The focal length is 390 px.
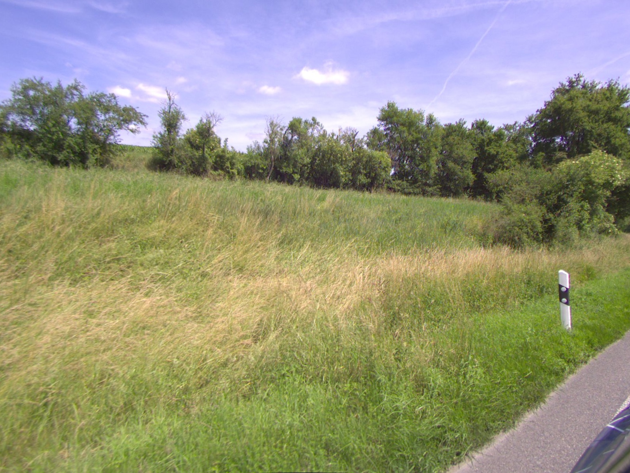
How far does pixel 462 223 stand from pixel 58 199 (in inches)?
586

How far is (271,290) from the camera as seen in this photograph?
22.3ft

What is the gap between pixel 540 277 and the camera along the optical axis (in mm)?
10103

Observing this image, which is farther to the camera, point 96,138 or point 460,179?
point 460,179

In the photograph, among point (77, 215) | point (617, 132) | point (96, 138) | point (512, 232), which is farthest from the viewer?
point (617, 132)

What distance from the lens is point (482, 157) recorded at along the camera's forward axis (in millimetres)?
51375

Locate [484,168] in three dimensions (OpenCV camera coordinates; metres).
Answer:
(22.29, -8.54, 51.80)

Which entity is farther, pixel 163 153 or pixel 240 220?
pixel 163 153

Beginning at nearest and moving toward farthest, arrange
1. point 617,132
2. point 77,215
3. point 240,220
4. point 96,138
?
point 77,215 < point 240,220 < point 96,138 < point 617,132

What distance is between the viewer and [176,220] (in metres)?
9.00

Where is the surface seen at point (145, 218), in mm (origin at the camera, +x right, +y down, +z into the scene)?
(-3609, -361, 8245)

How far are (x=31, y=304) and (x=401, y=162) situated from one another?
1596 inches

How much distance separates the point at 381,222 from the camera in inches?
530

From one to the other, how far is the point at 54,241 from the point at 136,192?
255cm

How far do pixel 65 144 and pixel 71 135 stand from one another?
99 centimetres

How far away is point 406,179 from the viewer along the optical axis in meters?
43.2

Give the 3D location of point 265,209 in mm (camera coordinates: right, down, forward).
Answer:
(-1402, -739, 10944)

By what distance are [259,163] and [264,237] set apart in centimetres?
2218

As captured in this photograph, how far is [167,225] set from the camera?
8054mm

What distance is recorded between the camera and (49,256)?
20.2 feet

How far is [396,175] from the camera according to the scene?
43640 millimetres

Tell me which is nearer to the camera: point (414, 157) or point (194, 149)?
point (194, 149)

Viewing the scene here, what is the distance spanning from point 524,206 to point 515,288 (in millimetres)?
10580
